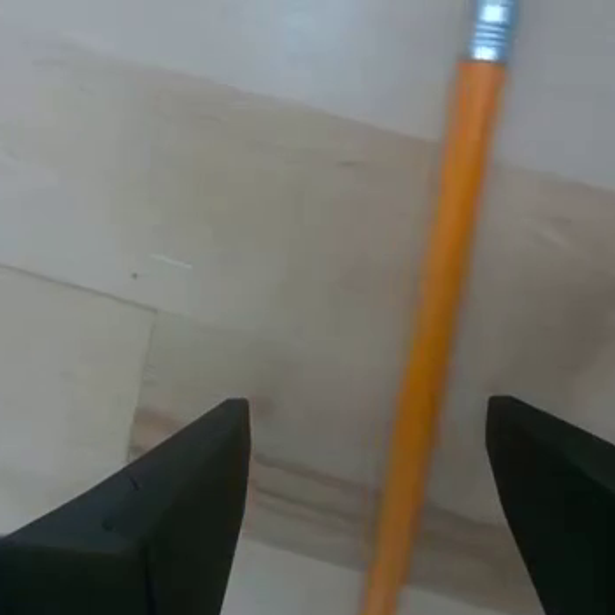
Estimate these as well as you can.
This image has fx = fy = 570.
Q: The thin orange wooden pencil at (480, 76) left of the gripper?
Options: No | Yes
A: No
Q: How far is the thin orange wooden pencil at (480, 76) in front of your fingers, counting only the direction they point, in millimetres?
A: 7 millimetres
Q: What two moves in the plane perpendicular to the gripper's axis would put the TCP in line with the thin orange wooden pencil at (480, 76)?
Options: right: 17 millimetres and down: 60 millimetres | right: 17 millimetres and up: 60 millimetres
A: right: 17 millimetres and up: 60 millimetres
